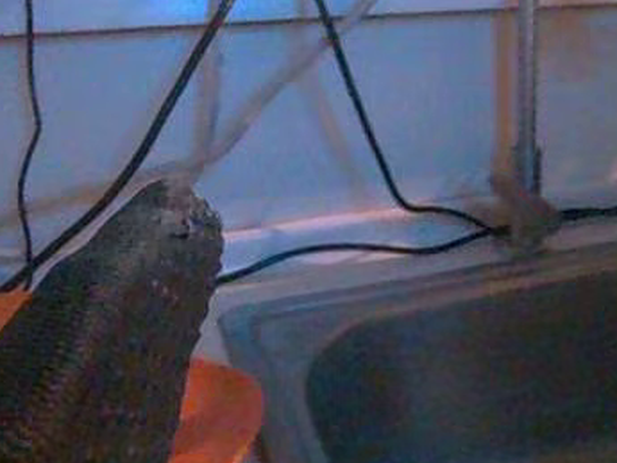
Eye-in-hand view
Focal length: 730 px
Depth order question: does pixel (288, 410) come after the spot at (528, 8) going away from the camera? no
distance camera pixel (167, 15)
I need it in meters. approx. 0.485 m
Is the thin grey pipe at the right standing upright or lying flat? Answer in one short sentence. The pipe is standing upright.
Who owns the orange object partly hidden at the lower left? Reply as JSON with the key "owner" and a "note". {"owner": null, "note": "The photo can't show who owns it."}
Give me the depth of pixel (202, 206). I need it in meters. approx. 0.099 m
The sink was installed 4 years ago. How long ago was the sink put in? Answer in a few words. 4 years ago
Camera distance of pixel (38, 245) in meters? approx. 0.513 m
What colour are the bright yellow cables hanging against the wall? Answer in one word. Black
